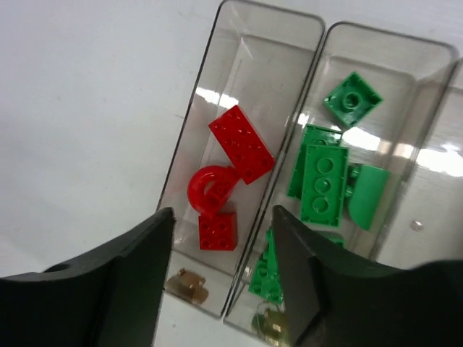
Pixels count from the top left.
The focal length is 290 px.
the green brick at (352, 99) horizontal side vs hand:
Right
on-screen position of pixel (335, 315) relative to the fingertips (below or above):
Below
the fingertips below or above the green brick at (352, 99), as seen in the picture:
Below
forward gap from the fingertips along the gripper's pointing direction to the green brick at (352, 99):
107 mm
